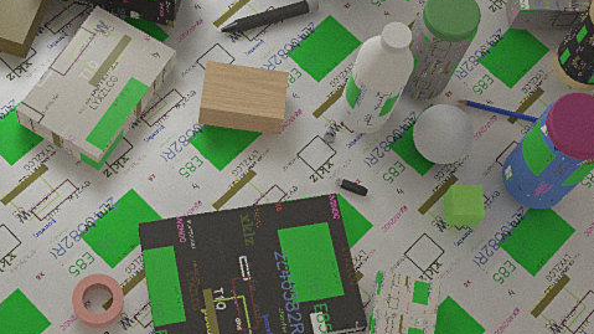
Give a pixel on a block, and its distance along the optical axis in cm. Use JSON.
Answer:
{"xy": [17, 16], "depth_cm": 118.7}

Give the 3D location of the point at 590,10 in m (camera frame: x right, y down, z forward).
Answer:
(0.323, -0.172, 1.192)

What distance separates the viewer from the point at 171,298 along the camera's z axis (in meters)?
1.102

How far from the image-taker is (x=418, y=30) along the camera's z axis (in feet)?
3.760

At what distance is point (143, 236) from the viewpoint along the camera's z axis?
1.123m

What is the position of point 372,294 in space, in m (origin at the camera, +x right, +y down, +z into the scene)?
(0.080, 0.135, 1.145)

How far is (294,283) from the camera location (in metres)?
1.126

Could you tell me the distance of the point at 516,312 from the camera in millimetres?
1171

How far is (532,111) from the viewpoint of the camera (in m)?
1.269

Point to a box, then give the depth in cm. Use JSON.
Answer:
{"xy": [402, 318], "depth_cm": 111.8}

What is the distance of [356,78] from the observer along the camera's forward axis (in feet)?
3.747

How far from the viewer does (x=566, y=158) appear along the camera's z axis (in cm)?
109.7
